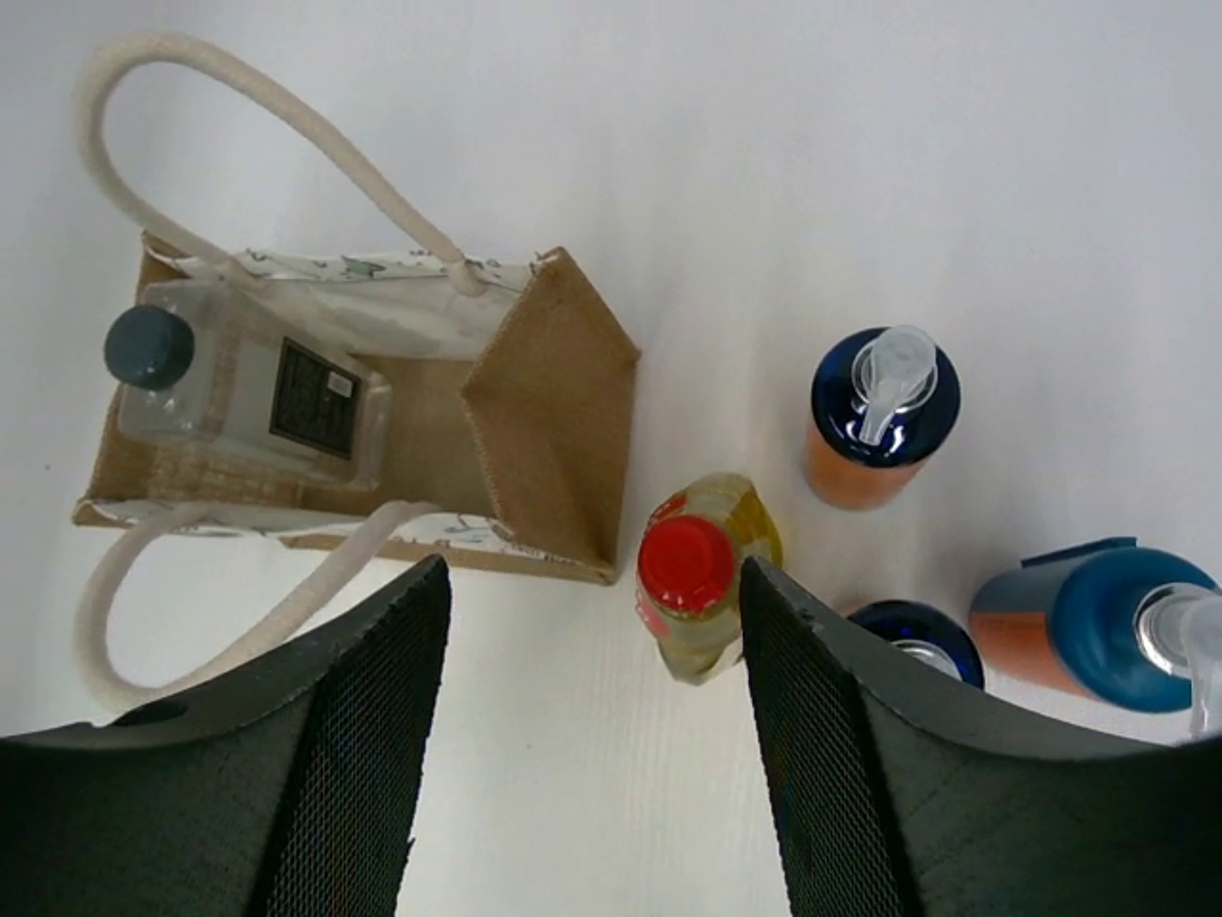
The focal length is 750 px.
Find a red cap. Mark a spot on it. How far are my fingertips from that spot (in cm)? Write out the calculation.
Where the fingertips would meet: at (592, 566), depth ≈ 14.9 cm
Red cap: at (684, 562), depth ≈ 22.2 cm
Ahead = object depth - fingertip depth = 22.2 - 14.9 = 7.3 cm
Right of the fingertips ≈ 2.5 cm
Down from the fingertips ≈ 0.9 cm
Distance = √(ahead² + right² + down²) = √(7.3² + 2.5² + 0.9²) = 7.8 cm
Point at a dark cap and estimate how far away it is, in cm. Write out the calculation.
Location: (149, 342)
Edge pixels: (107, 333), (191, 361)
Apparent size = √((191 - 107)² + (361 - 333)²) = 89 px
True size ≈ 3.7 cm
Distance = focal length × true size / apparent size = 750 × 3.7 / 89 = 31.2 cm
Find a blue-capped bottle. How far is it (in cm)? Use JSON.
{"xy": [884, 390], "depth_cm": 24.5}
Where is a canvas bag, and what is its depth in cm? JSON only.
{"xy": [506, 362], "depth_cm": 32.1}
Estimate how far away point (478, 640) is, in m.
0.443
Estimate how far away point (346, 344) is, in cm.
46.1
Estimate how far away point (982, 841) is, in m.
0.055
